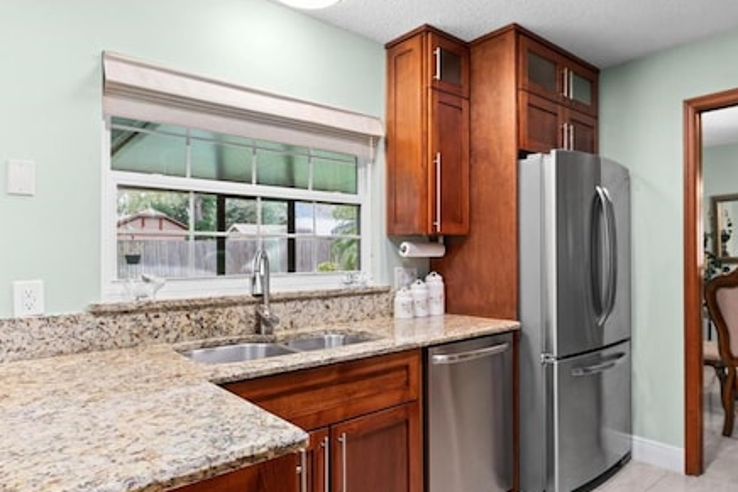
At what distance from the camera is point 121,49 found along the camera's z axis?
6.78 ft

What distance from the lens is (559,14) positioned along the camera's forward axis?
2525 millimetres

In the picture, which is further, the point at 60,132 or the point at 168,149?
the point at 168,149

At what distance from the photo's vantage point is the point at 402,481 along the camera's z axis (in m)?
1.94

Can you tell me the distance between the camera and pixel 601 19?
2567mm

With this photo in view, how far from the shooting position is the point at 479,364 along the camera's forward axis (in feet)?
7.42

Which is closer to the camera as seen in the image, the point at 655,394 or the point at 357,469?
the point at 357,469

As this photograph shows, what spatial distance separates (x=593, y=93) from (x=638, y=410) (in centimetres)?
203

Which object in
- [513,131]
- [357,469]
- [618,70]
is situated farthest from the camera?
[618,70]

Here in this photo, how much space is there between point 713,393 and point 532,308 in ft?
10.1

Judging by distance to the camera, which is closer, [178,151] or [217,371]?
[217,371]

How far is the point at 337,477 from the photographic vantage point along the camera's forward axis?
1739 millimetres

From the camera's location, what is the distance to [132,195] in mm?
2199

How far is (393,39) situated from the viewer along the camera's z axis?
2.84m

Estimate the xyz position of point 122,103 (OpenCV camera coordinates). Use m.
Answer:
(-0.95, -0.54, 2.05)

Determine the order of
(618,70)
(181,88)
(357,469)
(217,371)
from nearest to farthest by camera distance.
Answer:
1. (217,371)
2. (357,469)
3. (181,88)
4. (618,70)

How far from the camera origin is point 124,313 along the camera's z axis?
1.97 meters

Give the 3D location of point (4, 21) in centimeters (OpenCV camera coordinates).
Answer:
(-123, -76, 184)

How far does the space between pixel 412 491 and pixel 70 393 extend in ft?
4.32

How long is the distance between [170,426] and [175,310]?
3.86ft

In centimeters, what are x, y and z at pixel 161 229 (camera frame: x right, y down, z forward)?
(-90, -7, 226)

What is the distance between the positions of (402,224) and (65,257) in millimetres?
1552

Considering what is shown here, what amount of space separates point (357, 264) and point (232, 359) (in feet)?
3.11
